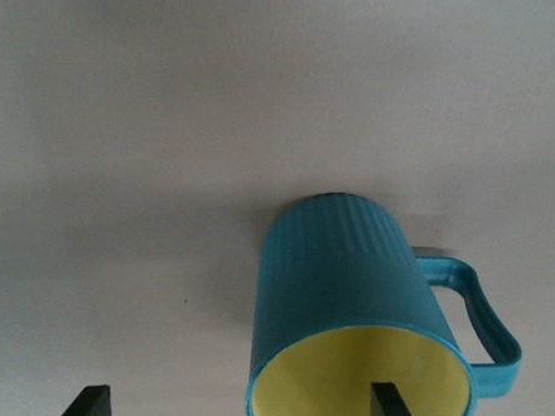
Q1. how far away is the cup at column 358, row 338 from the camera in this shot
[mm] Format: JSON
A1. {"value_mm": 246}

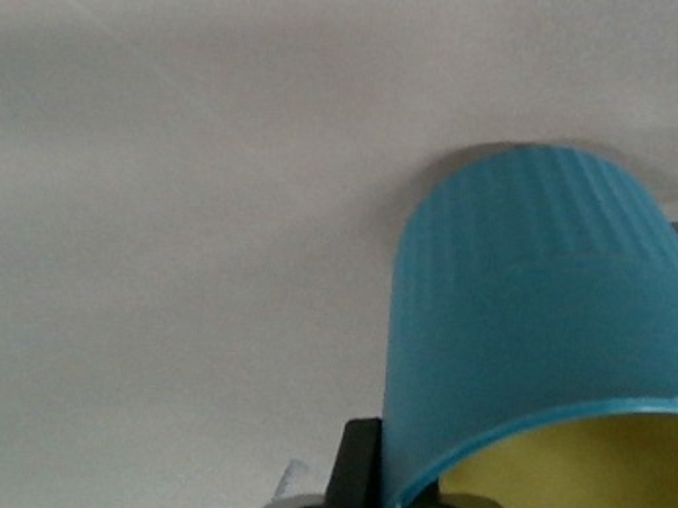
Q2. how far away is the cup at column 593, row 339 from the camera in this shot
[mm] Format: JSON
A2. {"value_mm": 121}

